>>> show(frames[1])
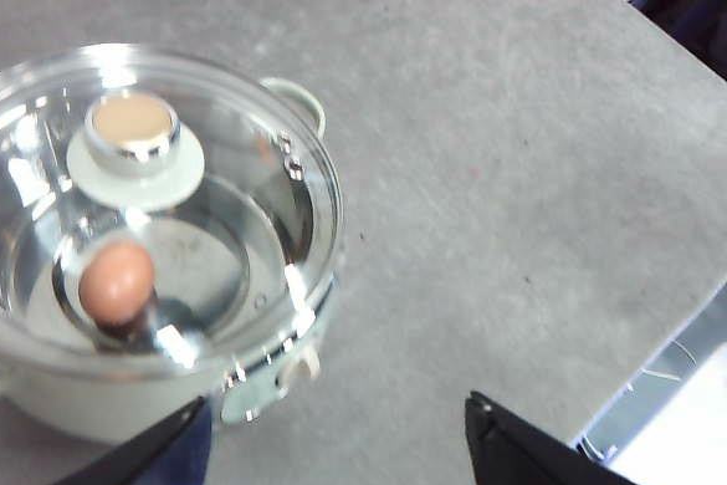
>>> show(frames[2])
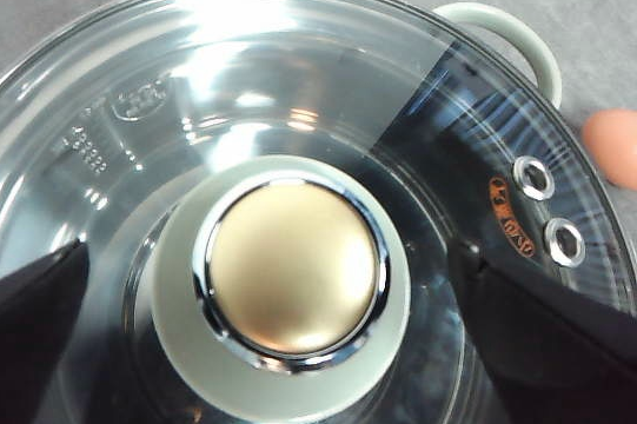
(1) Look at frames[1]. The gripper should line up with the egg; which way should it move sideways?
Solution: left
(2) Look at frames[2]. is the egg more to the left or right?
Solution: right
